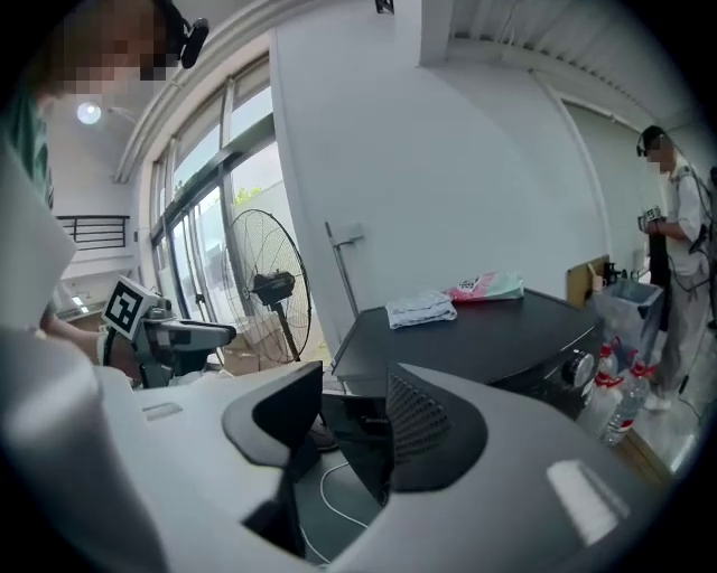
Let me know the depth of the flush panel at <370, 423>. Roughly is fine.
~24 centimeters.
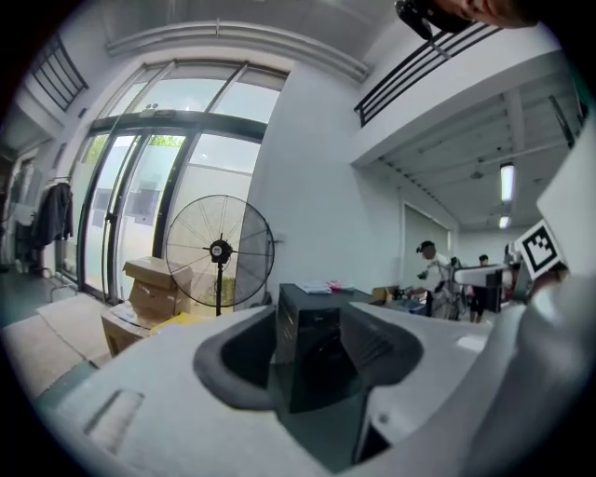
Let me know the depth of the washing machine at <307, 318>. Roughly is fine.
~63 centimeters.
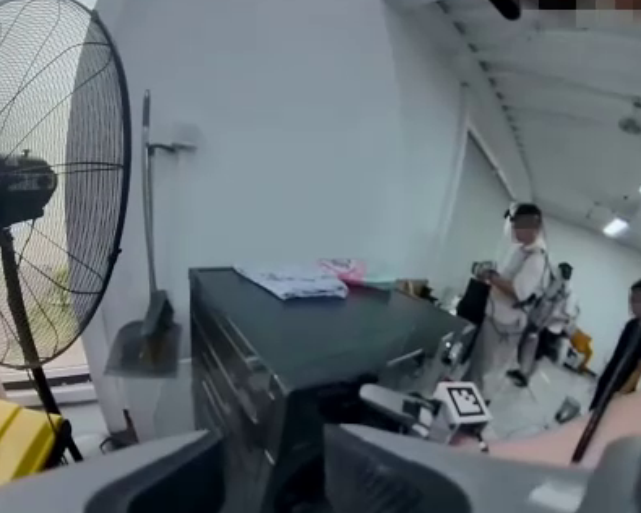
Let me know the depth of the machine at <289, 370>. Roughly is fine.
~27 centimeters.
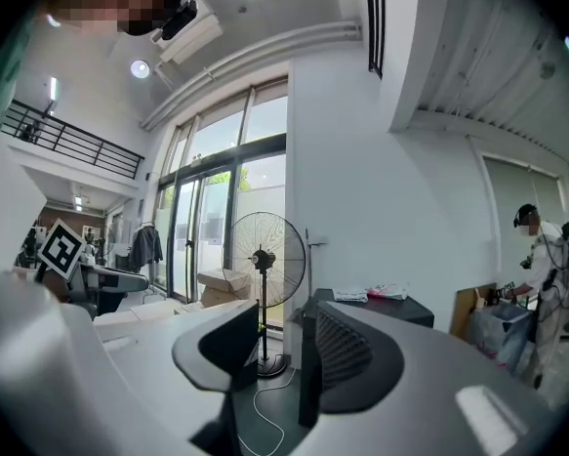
Let me know the depth of the washing machine at <388, 311>. Roughly is fine.
~53 centimeters.
